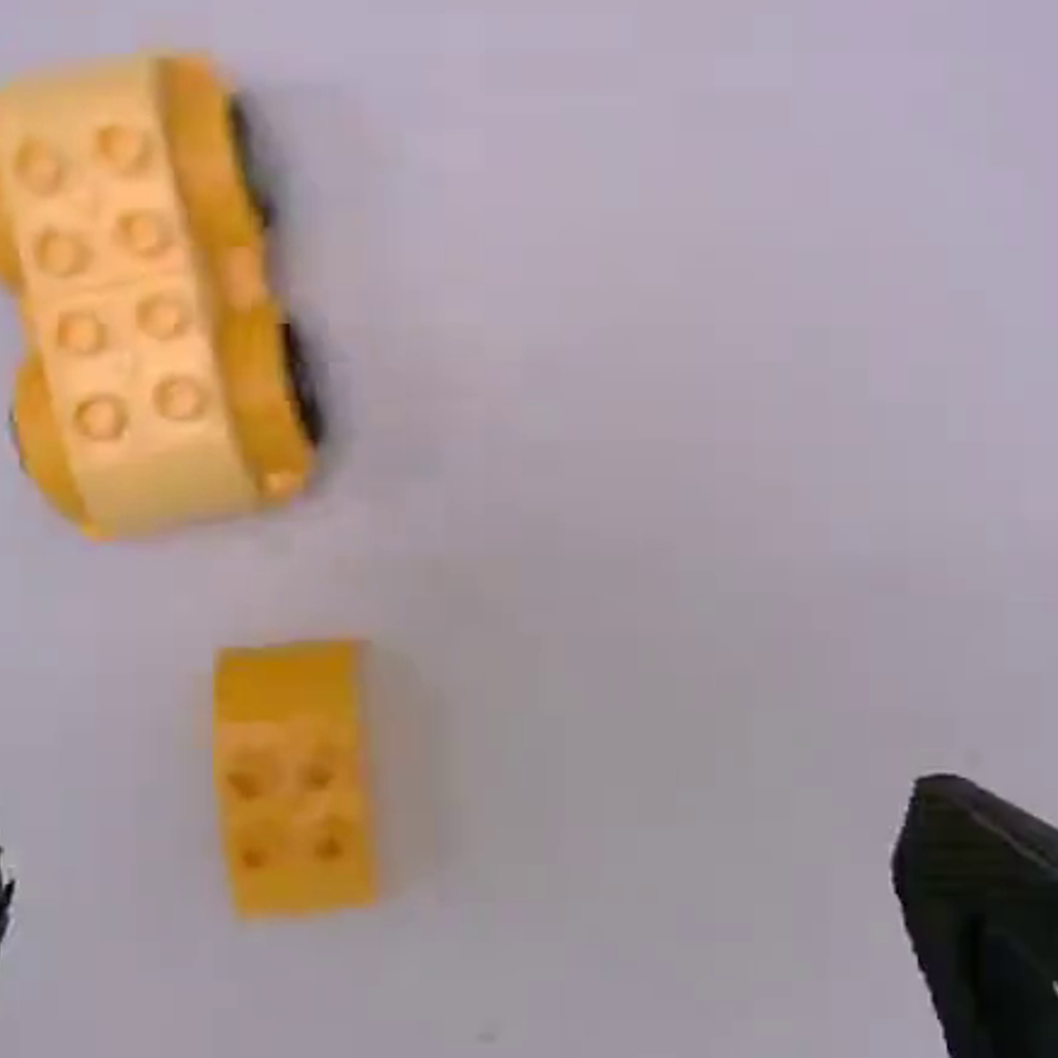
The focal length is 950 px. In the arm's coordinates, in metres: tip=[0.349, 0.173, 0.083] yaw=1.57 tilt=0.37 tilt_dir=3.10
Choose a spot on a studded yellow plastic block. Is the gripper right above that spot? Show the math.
Studded yellow plastic block: pixel (286, 701)
Where the gripper would land: (446, 598)
Gap right in the image: about -0.034 m
Gap up in the image: about -0.017 m
Image right, in the arm's axes = (cos(yaw), sin(yaw)) = (cos(1.57), sin(1.57)) = (0.001, 1.000)
Image up, in the arm's axes = (-sin(yaw), cos(yaw)) = (-1.000, 0.001)
Move = gap right * image right + gap up * image up = -0.034 * (0.001, 1.000) + (-0.017) * (-1.000, 0.001) = (0.017, -0.034) m
Goal = tip + move = (0.349, 0.173) + (0.017, -0.034) = (0.366, 0.139) m
Distance to move = sqrt(0.017^2 + (-0.034)^2) = 0.038 m
Lined up (within 0.02 m)? 0.038 >= 0.02, so no
